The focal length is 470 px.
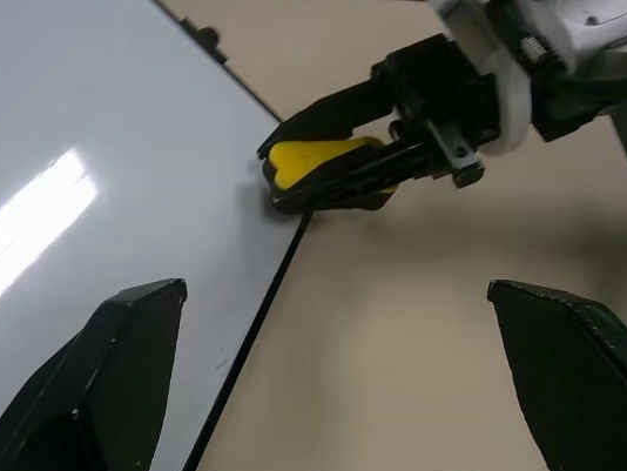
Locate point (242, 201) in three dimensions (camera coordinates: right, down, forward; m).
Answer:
(-0.038, -0.018, 0.247)

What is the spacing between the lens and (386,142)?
286 mm

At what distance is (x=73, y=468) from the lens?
0.059 m

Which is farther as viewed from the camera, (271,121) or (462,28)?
(271,121)

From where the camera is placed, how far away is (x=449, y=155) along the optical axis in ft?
0.652

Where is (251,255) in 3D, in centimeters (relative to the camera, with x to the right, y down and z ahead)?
(-3.1, 1.0, 23.4)

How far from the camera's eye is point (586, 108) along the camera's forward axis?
0.708 feet

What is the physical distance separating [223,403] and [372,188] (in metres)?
0.118

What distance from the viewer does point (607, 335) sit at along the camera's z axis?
70 mm

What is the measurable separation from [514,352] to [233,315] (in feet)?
0.464

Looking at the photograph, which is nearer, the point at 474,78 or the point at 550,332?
the point at 550,332

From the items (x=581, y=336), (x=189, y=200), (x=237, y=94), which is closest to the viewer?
(x=581, y=336)

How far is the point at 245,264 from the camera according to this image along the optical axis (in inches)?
9.03

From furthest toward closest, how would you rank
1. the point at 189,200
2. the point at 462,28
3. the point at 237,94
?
the point at 237,94, the point at 189,200, the point at 462,28

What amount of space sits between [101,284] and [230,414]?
74 mm

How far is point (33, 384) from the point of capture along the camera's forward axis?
61 millimetres

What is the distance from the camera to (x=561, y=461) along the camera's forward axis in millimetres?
75

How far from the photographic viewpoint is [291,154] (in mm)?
229

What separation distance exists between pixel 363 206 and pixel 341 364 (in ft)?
0.260

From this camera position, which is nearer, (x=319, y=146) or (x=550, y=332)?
(x=550, y=332)

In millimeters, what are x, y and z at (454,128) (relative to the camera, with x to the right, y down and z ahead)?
(61, -46, 205)

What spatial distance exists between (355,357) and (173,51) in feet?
0.638

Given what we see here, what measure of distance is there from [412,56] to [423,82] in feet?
0.047
